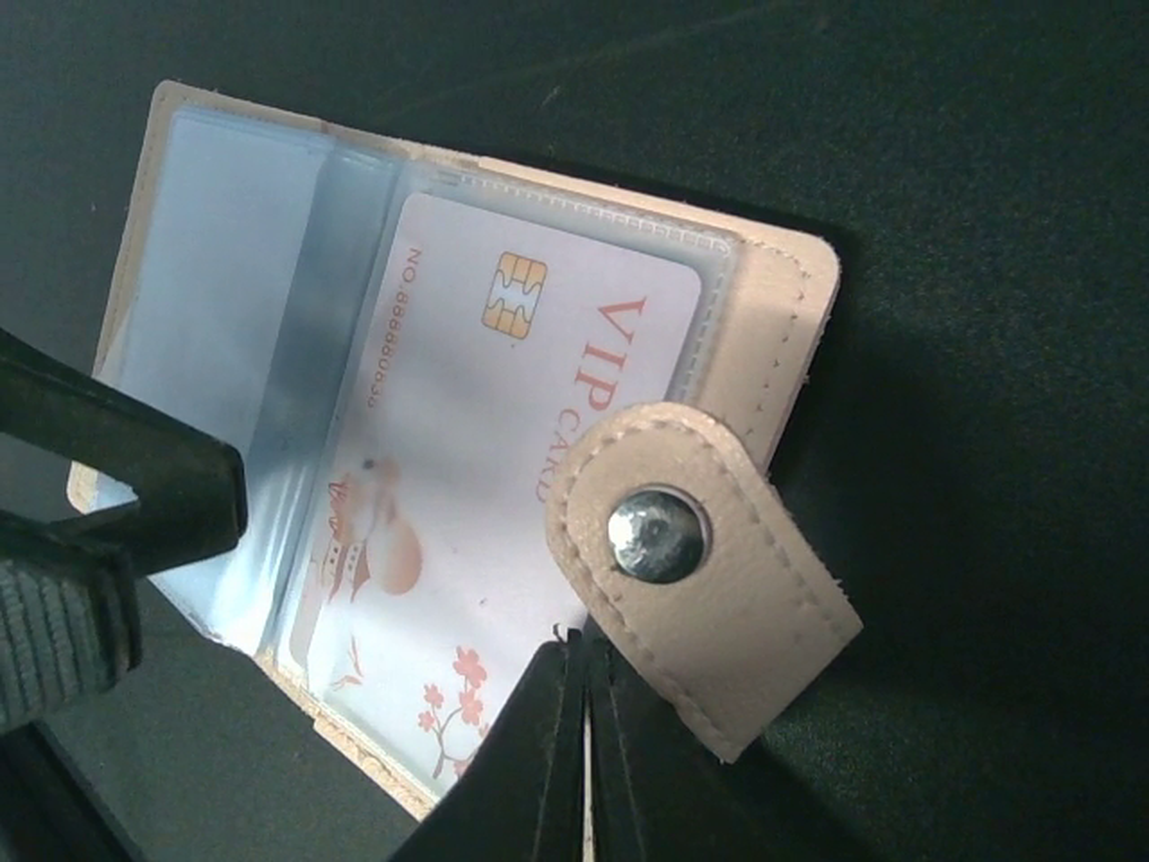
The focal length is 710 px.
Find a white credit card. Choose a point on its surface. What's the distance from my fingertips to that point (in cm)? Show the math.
Where the fingertips would meet: pixel (587, 677), depth ≈ 9.6 cm
White credit card: pixel (516, 331), depth ≈ 10.3 cm
Ahead = object depth - fingertip depth = 10.3 - 9.6 = 0.7 cm
Right of the fingertips ≈ -1.0 cm
Down from the fingertips ≈ -4.8 cm
Straight-line distance = √(ahead² + right² + down²) = √(0.7² + (-1.0)² + (-4.8)²) = 5.0 cm
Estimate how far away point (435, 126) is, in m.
0.122
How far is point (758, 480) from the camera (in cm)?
6.4
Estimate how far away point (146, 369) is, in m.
0.152
